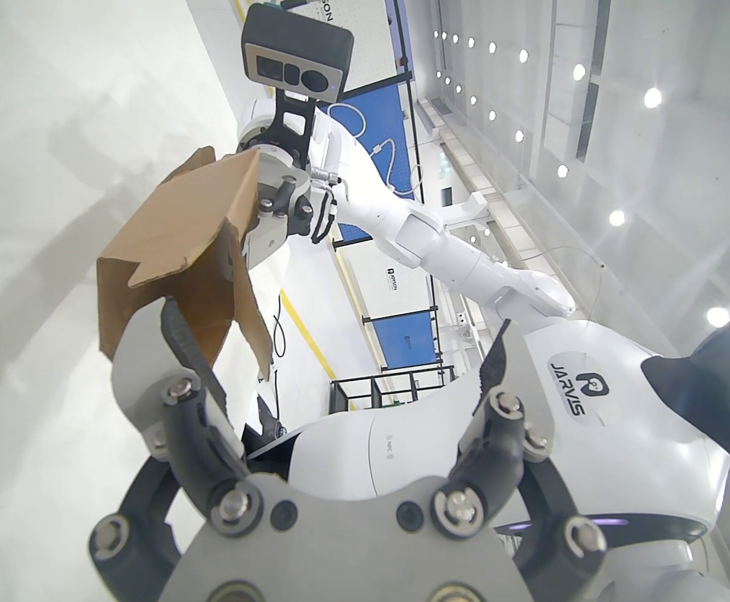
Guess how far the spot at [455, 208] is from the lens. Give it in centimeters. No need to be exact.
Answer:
560 cm
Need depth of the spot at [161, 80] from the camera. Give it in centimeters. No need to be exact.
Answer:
36 cm
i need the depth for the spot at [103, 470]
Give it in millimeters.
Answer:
216 mm
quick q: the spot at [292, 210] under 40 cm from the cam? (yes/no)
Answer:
yes
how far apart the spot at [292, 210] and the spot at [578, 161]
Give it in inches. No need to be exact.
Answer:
200 in
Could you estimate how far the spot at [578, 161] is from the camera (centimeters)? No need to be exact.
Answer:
398 cm
